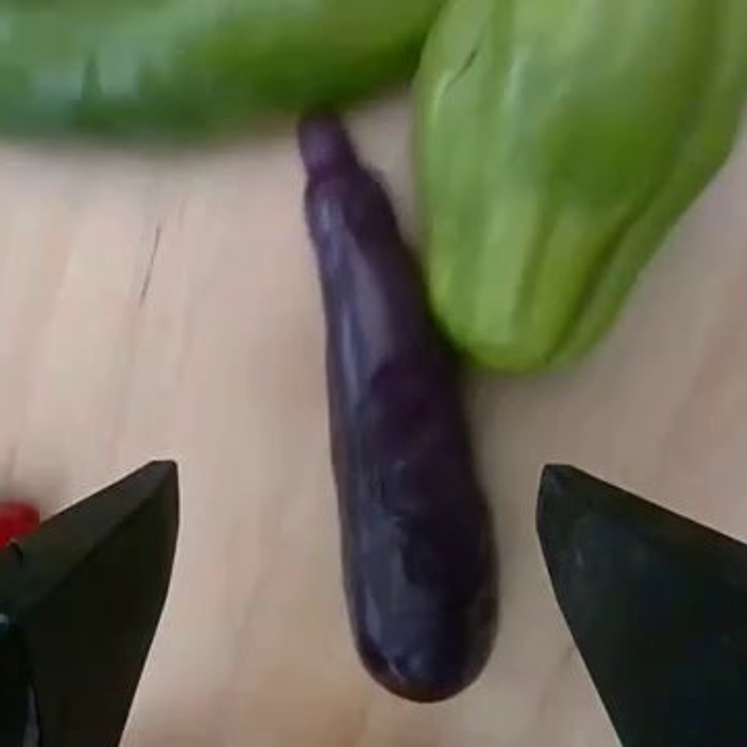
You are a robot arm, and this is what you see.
> Looking at the image, is the dark purple eggplant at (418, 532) situated on the gripper's left or right?
right
> up or down in the cam view to aim at the dark purple eggplant
down
> So how far away from us is the dark purple eggplant in this picture in cm? Roughly is fine. Write numbers in words.
eighteen centimetres
